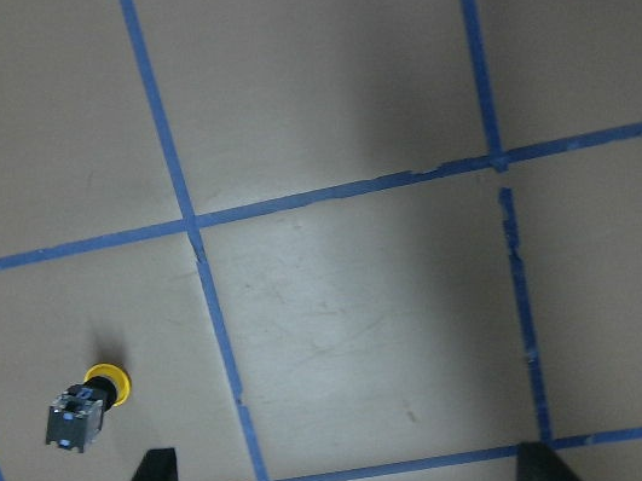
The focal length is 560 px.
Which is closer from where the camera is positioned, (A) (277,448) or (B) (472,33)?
(B) (472,33)

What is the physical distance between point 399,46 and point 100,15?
0.222 m

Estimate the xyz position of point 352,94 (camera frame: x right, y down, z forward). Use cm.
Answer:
(2.3, -10.7, 41.8)

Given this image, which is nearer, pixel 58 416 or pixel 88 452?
pixel 58 416

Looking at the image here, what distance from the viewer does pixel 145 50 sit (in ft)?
1.374

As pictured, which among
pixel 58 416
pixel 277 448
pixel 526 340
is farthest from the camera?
pixel 277 448

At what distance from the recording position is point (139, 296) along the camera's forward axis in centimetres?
45.6

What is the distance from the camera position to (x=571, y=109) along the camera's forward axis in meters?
0.414

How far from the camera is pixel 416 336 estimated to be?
1.483ft

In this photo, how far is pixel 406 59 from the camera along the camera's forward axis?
0.412m

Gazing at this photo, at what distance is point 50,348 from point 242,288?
0.583ft

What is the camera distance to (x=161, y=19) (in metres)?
0.414

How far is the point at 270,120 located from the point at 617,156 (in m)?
0.256

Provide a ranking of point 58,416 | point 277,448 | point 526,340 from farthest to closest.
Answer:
point 277,448 → point 526,340 → point 58,416

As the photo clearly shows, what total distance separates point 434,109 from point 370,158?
0.058m

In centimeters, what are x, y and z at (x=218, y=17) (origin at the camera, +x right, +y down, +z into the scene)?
(-7.5, -16.3, 41.2)

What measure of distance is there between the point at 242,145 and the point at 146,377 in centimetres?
21.4

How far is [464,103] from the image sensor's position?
41.6 centimetres

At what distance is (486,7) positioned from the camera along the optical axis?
403mm

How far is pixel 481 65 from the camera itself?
411mm

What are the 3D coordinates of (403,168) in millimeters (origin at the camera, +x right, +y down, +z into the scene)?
(62, -54, 427)

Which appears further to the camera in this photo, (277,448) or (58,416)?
(277,448)
